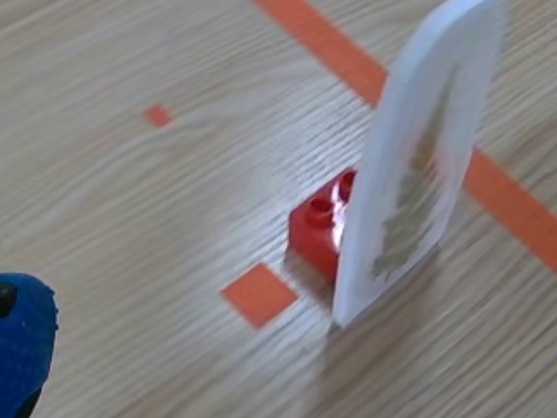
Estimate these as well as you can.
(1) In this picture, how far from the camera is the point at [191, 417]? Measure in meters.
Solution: About 0.209 m
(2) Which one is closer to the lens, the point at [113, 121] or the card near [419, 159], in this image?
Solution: The card near [419, 159]
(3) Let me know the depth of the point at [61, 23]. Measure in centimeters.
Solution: About 30.3 cm
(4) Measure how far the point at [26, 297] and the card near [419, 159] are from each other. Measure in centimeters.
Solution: About 11.4 cm
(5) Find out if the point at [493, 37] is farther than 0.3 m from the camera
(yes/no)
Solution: No
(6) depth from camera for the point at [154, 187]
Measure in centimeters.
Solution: About 25.7 cm
